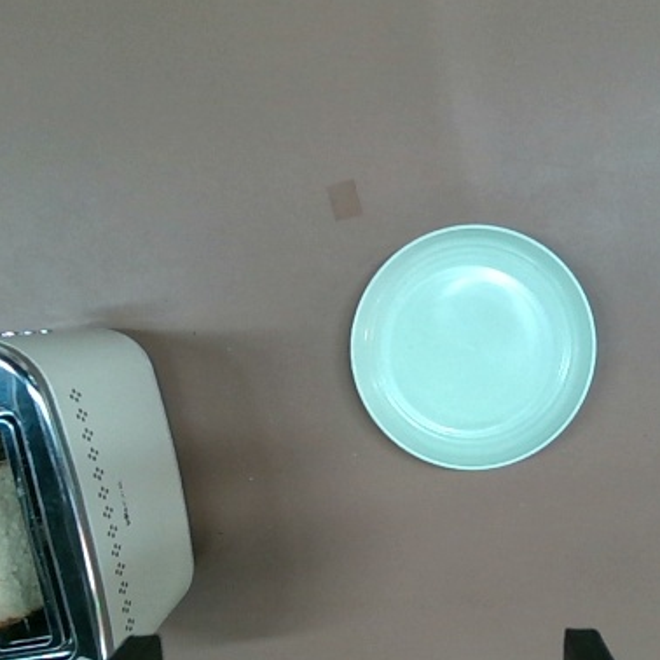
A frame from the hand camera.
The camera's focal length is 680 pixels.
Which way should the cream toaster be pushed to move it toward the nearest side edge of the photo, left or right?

left

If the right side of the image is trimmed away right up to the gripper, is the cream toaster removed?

no

